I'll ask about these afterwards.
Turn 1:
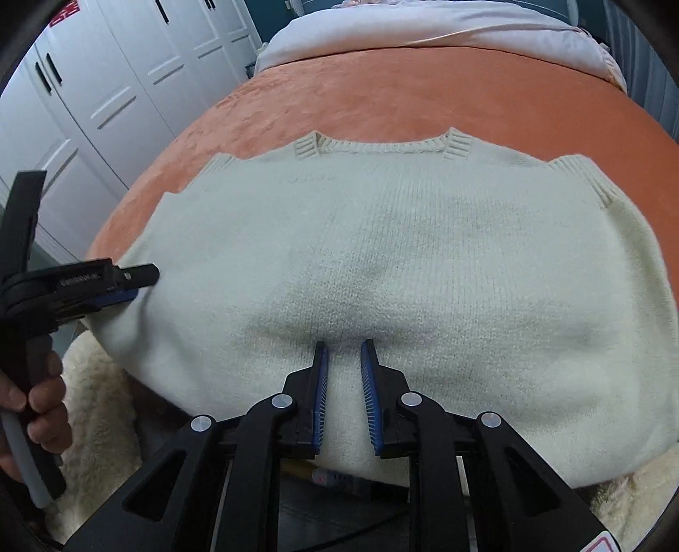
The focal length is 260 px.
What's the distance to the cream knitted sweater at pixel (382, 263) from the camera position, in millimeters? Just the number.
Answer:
130
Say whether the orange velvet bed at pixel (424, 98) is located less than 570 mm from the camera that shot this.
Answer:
yes
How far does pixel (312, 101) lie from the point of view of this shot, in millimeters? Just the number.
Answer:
368
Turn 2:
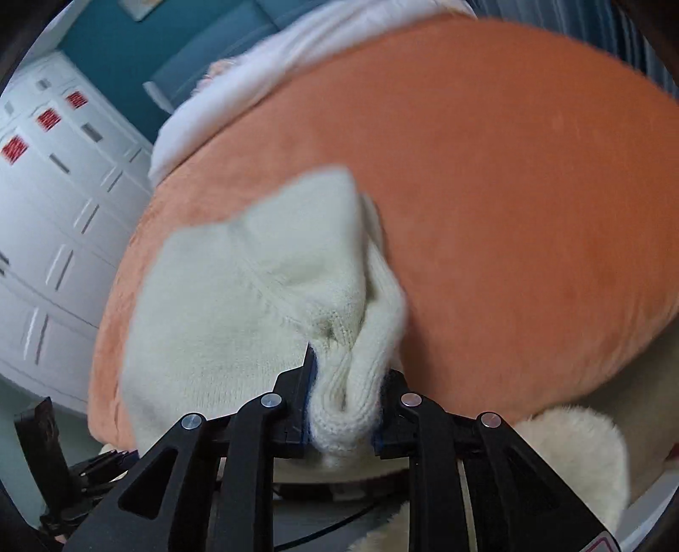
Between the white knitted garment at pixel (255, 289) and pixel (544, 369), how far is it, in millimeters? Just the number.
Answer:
166
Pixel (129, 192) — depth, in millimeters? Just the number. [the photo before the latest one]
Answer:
412
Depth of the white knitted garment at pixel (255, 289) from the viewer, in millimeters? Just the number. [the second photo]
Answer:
142
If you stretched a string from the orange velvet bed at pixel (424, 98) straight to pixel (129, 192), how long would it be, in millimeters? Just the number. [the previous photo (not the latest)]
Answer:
603
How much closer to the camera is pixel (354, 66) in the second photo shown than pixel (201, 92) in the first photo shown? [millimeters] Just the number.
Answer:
563
